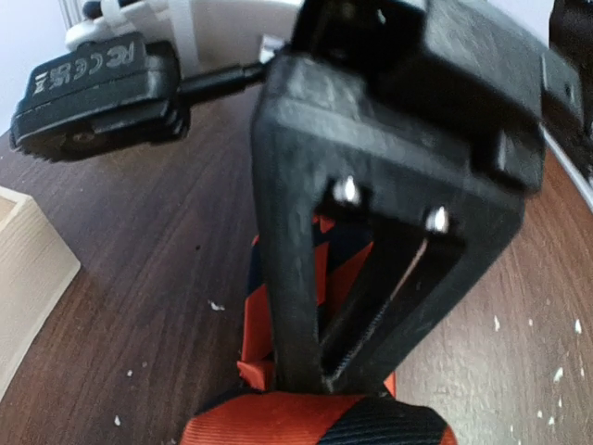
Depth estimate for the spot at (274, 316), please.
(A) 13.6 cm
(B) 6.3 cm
B
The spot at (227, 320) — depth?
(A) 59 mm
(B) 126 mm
B
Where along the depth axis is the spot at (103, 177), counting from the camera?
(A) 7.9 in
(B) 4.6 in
A
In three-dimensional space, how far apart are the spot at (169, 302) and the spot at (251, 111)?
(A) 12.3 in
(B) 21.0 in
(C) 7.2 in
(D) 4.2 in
C
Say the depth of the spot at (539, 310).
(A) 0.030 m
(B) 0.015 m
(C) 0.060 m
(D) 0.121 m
D
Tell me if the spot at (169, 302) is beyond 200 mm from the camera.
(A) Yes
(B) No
B
